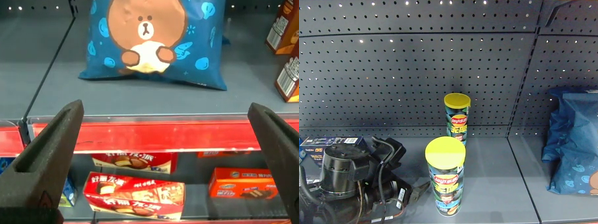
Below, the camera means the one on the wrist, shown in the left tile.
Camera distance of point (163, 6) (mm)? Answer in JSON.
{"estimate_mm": 228}

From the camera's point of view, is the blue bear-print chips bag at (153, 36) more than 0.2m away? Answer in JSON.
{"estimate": true}

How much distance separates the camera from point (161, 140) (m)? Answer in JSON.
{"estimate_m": 0.278}

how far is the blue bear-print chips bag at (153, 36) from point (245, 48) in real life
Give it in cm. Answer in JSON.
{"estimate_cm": 19.9}

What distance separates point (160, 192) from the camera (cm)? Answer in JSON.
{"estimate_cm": 50.8}

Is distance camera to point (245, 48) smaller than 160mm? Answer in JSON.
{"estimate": false}

